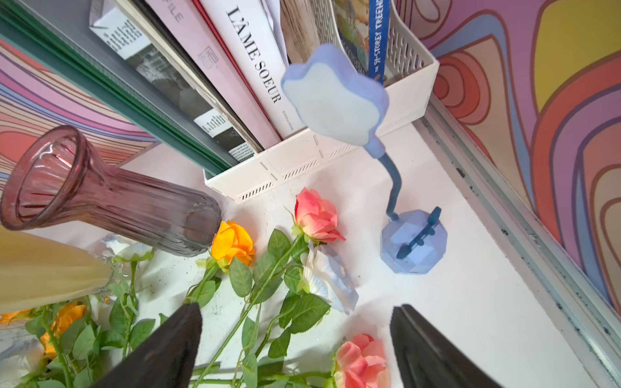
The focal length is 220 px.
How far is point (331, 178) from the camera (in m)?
0.348
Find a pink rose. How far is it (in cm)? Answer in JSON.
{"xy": [361, 356], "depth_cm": 22.1}
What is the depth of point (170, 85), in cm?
21.5
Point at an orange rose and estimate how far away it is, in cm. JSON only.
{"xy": [234, 243], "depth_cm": 31.6}
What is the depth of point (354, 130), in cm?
10.1
